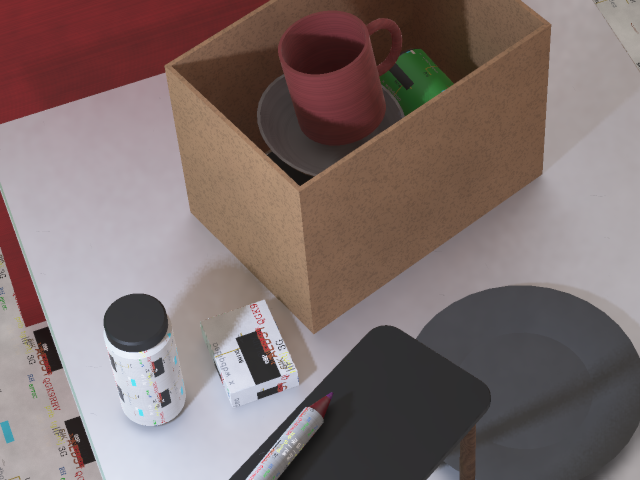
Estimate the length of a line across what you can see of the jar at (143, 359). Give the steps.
Actual span ≈ 5.9 cm
Opposite edges: (112, 367), (176, 351)
Span in the image = √((176 - 112)² + (367 - 351)²) = 66 px
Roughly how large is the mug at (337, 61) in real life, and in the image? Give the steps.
Actual span ≈ 12.5 cm
Opposite edges: (324, 144), (345, 12)
Span in the image = √((345 - 324)² + (144 - 12)²) = 134 px
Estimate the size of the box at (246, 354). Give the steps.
Actual span ≈ 6.8 cm
Opposite edges: (216, 367), (282, 339)
Span in the image = √((282 - 216)² + (367 - 339)²) = 72 px
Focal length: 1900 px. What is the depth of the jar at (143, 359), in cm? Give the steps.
Depth = focal length × actual span / span in the image = 1900 × 5.9 / 66 = 169.8 cm
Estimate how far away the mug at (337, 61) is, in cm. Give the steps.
Depth = focal length × actual span / span in the image = 1900 × 12.5 / 134 = 177.2 cm
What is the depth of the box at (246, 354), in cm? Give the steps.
Depth = focal length × actual span / span in the image = 1900 × 6.8 / 72 = 179.4 cm
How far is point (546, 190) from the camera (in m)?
1.93
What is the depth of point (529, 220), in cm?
190.5
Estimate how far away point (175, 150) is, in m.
1.99
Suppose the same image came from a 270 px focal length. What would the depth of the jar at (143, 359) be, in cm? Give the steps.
Depth = focal length × actual span / span in the image = 270 × 5.9 / 66 = 24.1 cm
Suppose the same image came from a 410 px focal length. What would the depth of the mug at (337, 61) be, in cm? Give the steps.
Depth = focal length × actual span / span in the image = 410 × 12.5 / 134 = 38.2 cm
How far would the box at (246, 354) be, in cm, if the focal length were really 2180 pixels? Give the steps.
Depth = focal length × actual span / span in the image = 2180 × 6.8 / 72 = 205.9 cm
